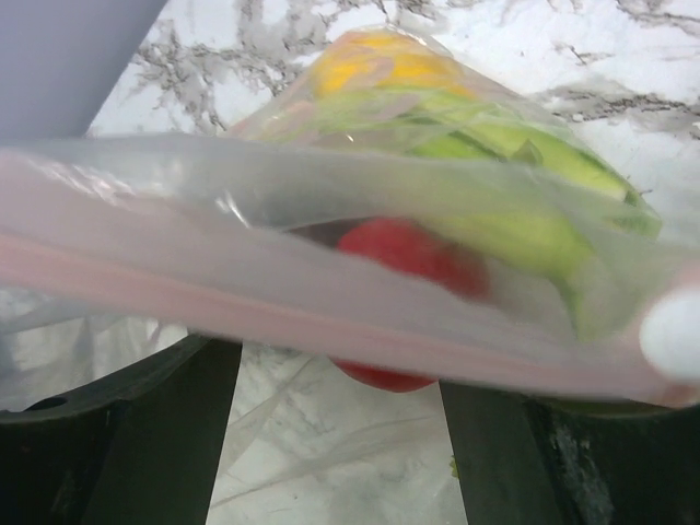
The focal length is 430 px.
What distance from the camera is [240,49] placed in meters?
0.41

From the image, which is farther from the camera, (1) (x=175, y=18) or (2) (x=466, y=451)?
(1) (x=175, y=18)

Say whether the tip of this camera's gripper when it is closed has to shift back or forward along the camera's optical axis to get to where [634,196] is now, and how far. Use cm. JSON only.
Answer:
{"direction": "forward", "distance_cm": 8.3}

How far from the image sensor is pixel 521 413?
0.229 ft

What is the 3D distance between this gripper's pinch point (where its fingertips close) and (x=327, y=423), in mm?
156

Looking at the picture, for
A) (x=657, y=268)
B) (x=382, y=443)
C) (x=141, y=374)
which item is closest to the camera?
(x=141, y=374)

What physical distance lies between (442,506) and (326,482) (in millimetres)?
74

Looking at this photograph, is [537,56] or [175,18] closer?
[537,56]

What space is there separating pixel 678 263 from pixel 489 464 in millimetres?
191

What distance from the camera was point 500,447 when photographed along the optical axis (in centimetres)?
8.1

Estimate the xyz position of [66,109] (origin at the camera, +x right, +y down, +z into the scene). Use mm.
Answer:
(-346, -187, 512)

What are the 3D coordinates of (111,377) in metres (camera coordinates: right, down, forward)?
(-0.050, 0.024, 0.089)

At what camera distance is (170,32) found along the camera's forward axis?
464 mm

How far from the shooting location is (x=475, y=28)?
0.990 feet

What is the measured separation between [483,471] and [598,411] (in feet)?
0.13

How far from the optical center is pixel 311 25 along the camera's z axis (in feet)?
1.22

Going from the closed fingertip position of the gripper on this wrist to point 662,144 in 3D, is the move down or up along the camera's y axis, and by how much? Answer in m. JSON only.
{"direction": "up", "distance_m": 0.086}

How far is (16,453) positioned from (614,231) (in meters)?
0.24

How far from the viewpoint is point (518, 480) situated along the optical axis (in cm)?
7.2

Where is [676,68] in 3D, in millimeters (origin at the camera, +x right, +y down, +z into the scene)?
(183, -111, 240)

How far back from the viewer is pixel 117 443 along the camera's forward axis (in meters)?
0.07

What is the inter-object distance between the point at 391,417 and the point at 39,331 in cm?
36.8

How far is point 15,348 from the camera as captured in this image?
1.385ft

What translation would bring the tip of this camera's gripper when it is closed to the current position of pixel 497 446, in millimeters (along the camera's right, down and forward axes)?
(34, 16, -66)

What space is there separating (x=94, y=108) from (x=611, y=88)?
558 mm

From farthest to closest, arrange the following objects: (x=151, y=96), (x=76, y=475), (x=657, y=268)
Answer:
1. (x=151, y=96)
2. (x=657, y=268)
3. (x=76, y=475)

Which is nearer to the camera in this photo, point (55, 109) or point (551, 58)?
point (551, 58)
